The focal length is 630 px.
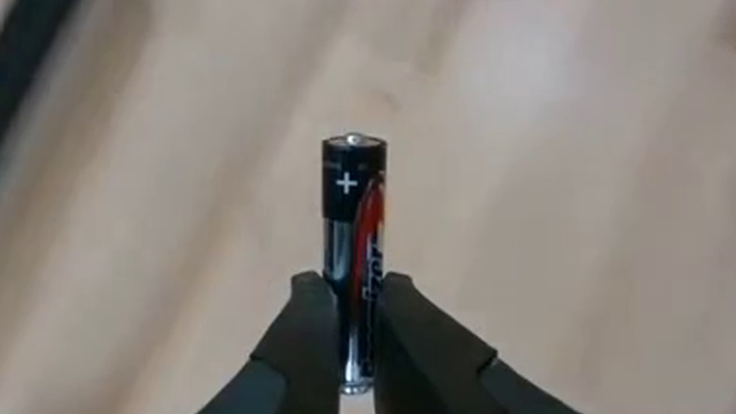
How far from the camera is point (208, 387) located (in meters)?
0.247

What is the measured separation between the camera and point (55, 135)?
23.6 centimetres

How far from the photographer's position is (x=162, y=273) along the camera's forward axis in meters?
0.243

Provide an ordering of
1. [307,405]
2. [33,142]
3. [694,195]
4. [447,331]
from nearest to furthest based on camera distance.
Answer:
1. [307,405]
2. [447,331]
3. [33,142]
4. [694,195]

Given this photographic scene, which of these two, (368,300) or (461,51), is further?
(461,51)

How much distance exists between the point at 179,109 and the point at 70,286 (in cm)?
8.3

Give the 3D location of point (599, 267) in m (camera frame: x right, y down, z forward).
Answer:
(0.090, 0.024, 0.257)

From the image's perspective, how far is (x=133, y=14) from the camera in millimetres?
237

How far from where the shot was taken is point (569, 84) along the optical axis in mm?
253

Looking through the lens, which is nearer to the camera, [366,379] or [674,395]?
[366,379]

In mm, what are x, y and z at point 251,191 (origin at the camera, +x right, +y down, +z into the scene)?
(-46, -6, 244)

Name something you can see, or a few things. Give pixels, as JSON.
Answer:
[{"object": "red band", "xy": [369, 218]}]

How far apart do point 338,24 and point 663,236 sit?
15.2 centimetres

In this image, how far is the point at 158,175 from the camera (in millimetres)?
241

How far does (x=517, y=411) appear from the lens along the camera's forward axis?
64mm

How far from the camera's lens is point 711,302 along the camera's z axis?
0.857 ft

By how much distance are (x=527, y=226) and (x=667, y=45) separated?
0.290 feet

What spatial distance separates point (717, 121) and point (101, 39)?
0.243 meters
